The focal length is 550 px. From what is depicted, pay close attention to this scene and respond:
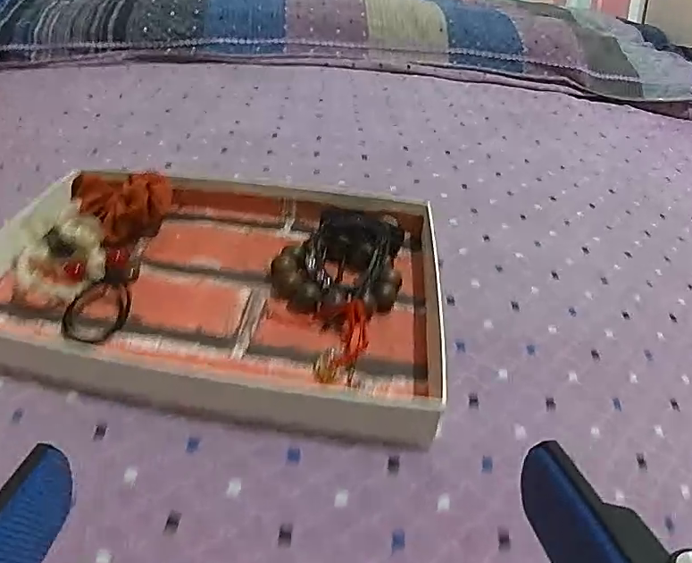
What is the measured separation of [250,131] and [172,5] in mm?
562

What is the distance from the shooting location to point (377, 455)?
11.09 inches

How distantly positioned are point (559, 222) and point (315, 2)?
2.417ft

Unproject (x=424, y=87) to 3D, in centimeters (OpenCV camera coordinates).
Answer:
(14.6, -34.8, 94.6)

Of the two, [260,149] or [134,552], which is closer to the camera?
[134,552]

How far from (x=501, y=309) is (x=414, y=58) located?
2.497 feet

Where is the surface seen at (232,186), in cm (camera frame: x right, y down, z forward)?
(-9.8, -8.4, 47.2)

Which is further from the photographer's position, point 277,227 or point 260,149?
point 260,149

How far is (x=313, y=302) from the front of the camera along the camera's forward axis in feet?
1.216

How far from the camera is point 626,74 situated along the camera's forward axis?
42.77 inches

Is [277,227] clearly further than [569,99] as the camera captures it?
No

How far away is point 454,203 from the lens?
0.546 m

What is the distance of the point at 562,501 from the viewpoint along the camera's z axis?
9.4 cm

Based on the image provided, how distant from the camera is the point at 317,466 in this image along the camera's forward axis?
27.1 centimetres

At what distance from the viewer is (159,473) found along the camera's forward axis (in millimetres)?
252

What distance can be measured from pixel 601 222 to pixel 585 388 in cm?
27.9

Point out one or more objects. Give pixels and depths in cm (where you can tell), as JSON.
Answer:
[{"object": "shallow white tray", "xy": [194, 392], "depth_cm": 27.9}, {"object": "black elastic", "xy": [95, 312], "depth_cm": 35.0}, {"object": "orange scrunchie", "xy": [124, 200], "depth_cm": 41.5}, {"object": "cream fluffy hair tie", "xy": [55, 258]}]

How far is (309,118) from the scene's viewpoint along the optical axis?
0.733 m
